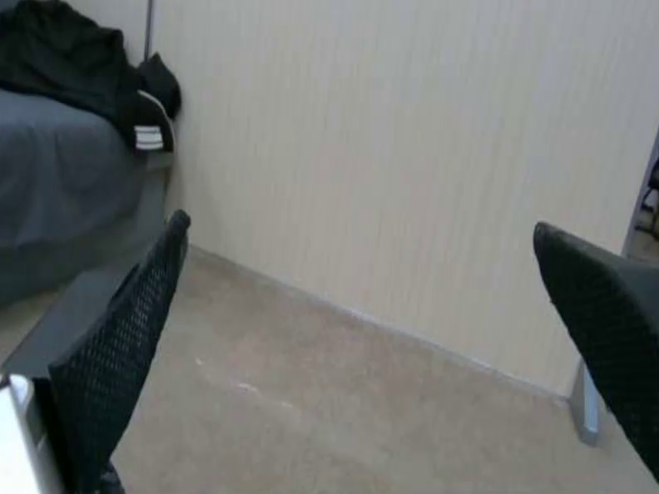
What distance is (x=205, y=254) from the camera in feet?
4.015

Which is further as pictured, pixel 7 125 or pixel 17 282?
pixel 17 282

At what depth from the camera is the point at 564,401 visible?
0.997 metres

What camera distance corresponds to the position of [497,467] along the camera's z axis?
748 mm

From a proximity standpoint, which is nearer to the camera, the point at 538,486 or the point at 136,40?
the point at 538,486

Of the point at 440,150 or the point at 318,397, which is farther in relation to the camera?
the point at 440,150

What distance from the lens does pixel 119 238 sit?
1.072 m

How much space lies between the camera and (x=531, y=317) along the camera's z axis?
3.285 feet

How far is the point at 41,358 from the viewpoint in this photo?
0.070m

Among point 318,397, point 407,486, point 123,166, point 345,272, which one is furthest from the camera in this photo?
point 345,272

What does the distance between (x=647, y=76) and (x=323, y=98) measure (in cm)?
73.3

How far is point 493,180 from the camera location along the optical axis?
0.976 meters

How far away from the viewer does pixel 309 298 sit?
1.143 metres

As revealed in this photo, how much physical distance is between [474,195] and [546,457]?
1.508 feet

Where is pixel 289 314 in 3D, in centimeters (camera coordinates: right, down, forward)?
(-10.1, 13.1, 105.0)

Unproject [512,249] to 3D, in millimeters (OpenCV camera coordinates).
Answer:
(448, 4, 989)

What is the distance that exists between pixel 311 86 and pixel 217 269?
46.6 centimetres

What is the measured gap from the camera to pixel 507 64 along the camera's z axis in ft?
3.050

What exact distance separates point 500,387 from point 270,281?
2.117 ft

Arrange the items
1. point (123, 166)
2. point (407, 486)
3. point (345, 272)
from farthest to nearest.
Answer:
point (345, 272), point (123, 166), point (407, 486)

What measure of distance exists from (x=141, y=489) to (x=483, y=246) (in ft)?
2.697

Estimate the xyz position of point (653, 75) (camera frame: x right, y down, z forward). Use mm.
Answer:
(700, -278, 857)

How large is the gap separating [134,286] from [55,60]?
118.2cm
